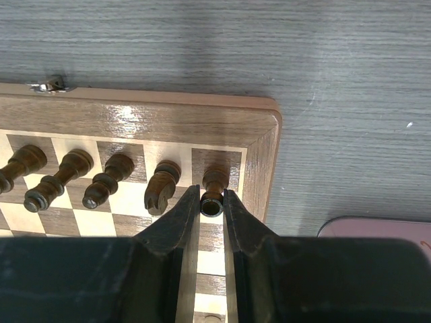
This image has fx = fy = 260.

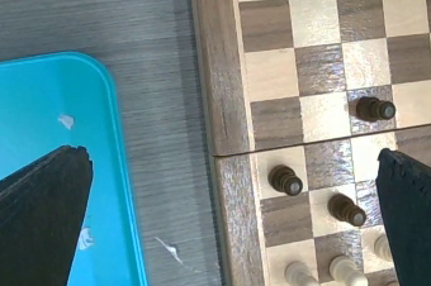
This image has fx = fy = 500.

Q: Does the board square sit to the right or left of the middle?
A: right
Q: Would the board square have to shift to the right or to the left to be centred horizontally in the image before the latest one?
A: right
